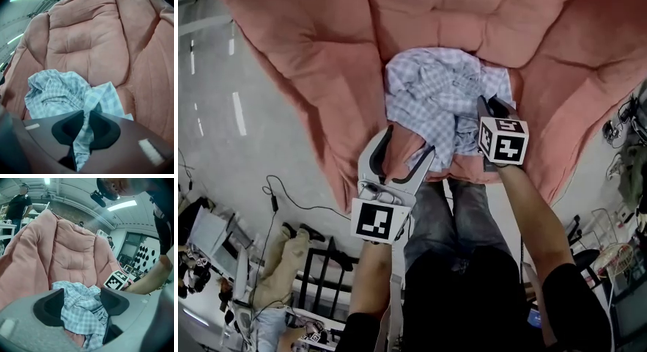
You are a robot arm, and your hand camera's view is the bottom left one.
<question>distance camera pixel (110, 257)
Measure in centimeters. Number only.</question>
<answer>42.4</answer>
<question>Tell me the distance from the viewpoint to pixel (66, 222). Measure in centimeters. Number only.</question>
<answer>28.2</answer>
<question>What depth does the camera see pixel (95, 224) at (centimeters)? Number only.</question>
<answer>255.2</answer>
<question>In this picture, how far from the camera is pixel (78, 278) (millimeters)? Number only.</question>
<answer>349</answer>
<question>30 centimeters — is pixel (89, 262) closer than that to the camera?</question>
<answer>no</answer>
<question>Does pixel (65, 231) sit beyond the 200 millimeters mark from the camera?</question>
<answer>yes</answer>
